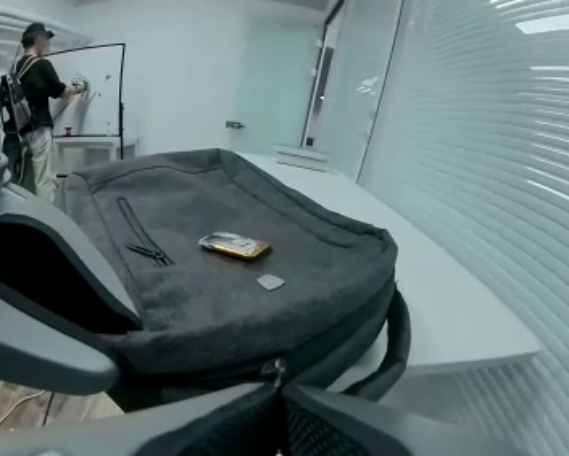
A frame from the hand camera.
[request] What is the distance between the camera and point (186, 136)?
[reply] 2.82 m
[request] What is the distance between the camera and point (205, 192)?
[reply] 0.35 m
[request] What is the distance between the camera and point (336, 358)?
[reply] 0.13 m
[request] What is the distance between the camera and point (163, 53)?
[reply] 2.43 m
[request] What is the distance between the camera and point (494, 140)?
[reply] 0.41 m
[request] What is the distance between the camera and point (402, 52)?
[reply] 0.79 m
